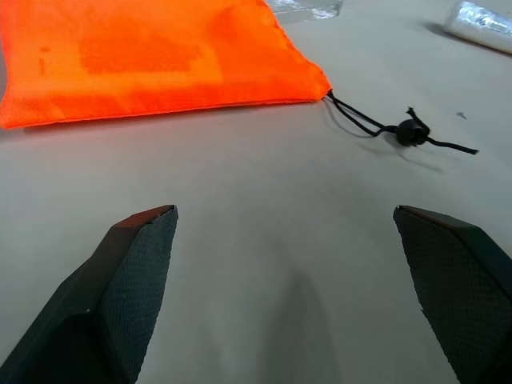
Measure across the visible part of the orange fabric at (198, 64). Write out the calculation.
Physical size ≈ 17.5 cm
Endpoints: (6, 64), (313, 64)
Size in the image = 313 − 6 = 307 px
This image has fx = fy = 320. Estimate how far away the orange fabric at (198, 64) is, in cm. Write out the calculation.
Distance from the camera = focal length × physical size ÷ size in the image = 320 × 17.5 ÷ 307 = 18.2 cm
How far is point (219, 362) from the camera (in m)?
0.098
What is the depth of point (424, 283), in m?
0.086
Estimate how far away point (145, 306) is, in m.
0.074
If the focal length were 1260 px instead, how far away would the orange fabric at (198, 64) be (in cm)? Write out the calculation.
Distance from the camera = focal length × physical size ÷ size in the image = 1260 × 17.5 ÷ 307 = 71.8 cm
